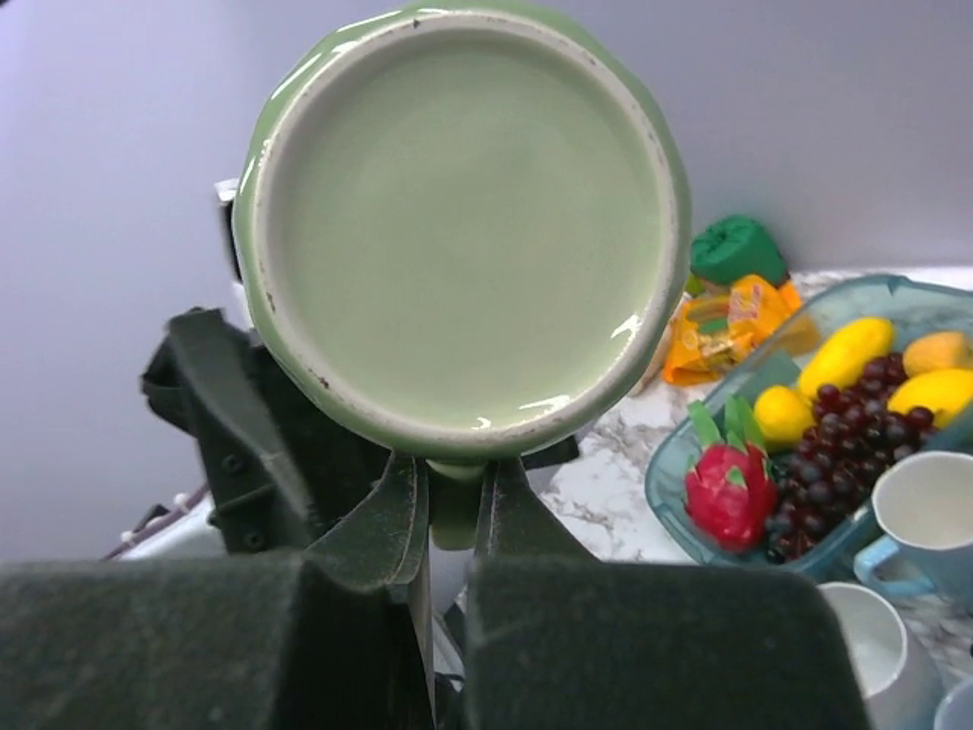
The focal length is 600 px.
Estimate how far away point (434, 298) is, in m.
0.103
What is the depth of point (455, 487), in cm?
10.5
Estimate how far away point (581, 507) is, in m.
0.866
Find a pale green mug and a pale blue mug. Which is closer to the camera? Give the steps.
Pale green mug: at (461, 212), depth ~ 10.2 cm
Pale blue mug: at (923, 495), depth ~ 45.6 cm
Comparison: 10.2 < 45.6
Closer to the camera: pale green mug
